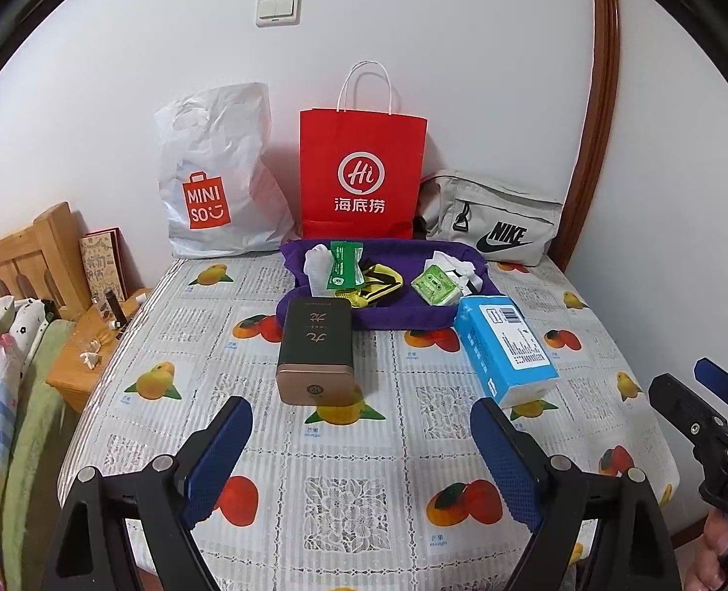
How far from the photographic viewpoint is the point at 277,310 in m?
0.404

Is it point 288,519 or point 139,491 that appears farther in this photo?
point 288,519

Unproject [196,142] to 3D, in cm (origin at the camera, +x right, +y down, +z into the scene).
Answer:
(-26.9, -25.5, 38.9)

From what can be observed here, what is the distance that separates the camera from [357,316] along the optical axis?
1.332 feet

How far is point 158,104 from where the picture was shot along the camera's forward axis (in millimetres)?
470

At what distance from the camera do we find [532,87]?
52.1 centimetres

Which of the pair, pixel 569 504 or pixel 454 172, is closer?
pixel 569 504

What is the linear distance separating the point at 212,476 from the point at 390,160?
0.548m

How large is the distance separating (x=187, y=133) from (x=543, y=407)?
2.213 feet

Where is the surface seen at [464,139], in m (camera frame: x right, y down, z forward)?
(0.234, -0.369, 0.613)

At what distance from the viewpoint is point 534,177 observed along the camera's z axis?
26.41 inches

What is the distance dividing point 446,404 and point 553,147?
2.377 ft

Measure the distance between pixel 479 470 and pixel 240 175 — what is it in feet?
1.743

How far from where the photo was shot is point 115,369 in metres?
0.312

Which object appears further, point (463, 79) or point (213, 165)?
point (463, 79)

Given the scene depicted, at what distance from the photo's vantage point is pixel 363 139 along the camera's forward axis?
49.1 centimetres

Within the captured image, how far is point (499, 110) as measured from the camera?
22.27 inches
